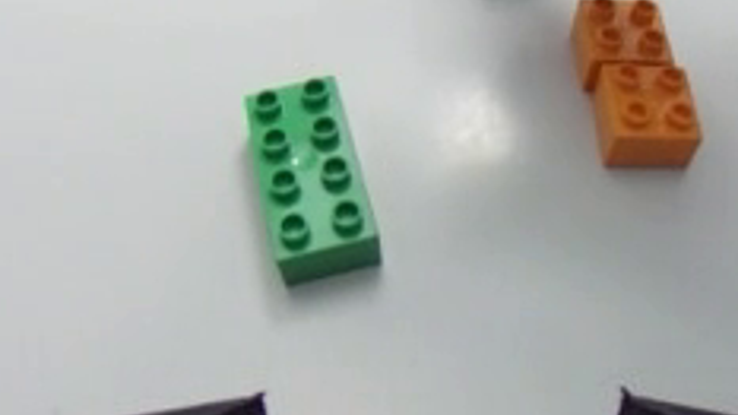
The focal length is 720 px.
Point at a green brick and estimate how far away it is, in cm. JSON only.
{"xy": [311, 194], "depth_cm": 21.5}
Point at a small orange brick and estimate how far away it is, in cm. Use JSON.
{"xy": [647, 125], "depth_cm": 22.9}
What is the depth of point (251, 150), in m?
0.22
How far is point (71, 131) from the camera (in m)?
0.25
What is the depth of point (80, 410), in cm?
19.9
